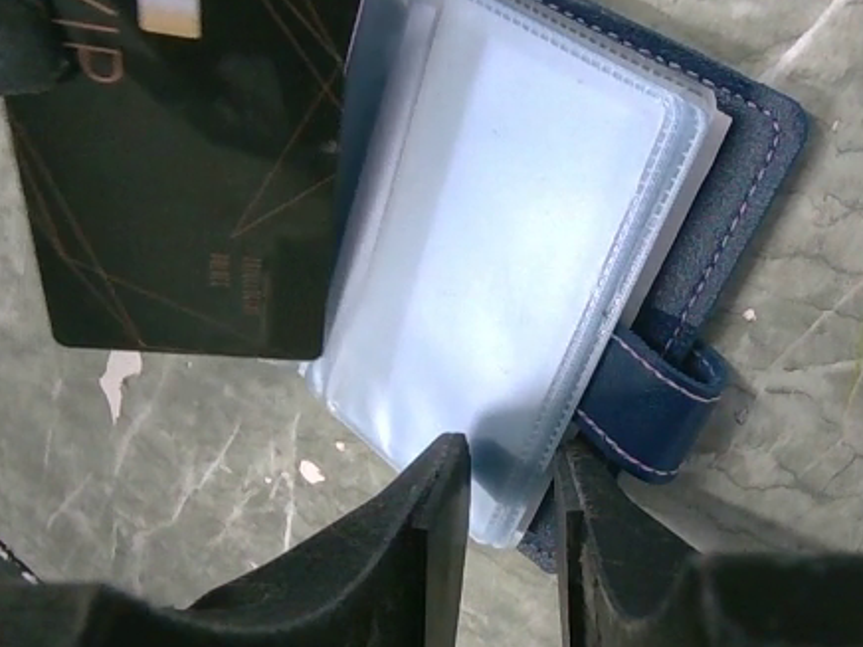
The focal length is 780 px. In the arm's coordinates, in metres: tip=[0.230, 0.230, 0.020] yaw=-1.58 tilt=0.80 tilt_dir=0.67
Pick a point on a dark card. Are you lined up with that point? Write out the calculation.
Dark card: pixel (177, 163)
Spot straight below the gripper: (525, 444)
Gap right in the image ≈ -0.055 m
Gap up in the image ≈ 0.052 m
Image right, in the arm's axes = (cos(yaw), sin(yaw)) = (cos(-1.58), sin(-1.58)) = (-0.009, -1.000)
Image up, in the arm's axes = (-sin(yaw), cos(yaw)) = (1.000, -0.009)
Move = gap right × image right + gap up × image up = -0.055 × (-0.009, -1.000) + 0.052 × (1.000, -0.009) = (0.052, 0.055) m
Target = tip + move = (0.230, 0.230) + (0.052, 0.055) = (0.282, 0.285) m
Distance to move = √(0.052² + 0.055²) = 0.076 m
Lined up (within 0.02 m)? 0.076 ≥ 0.02, so no
